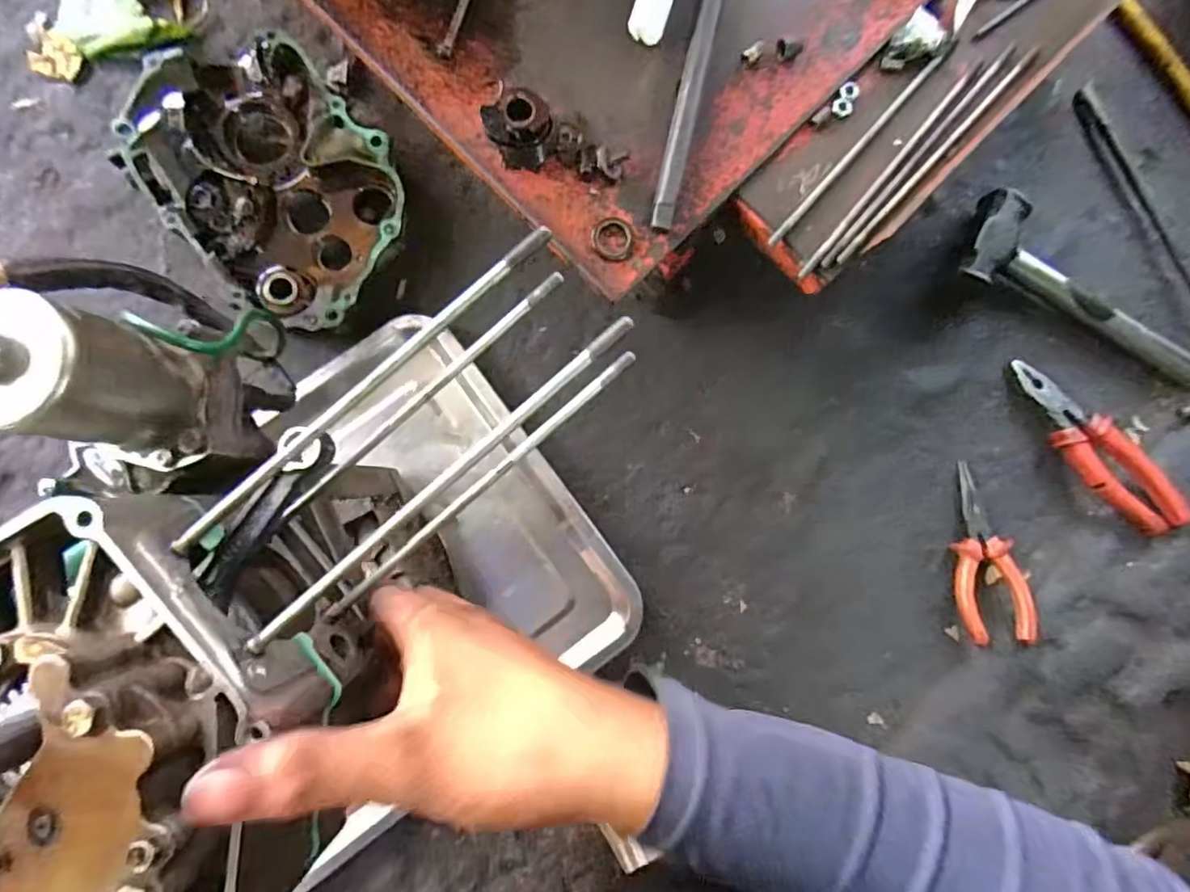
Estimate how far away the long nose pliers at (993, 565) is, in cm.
51.8
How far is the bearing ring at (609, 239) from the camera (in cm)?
37.0
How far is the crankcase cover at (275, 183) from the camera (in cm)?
49.7
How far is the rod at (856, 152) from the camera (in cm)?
38.4
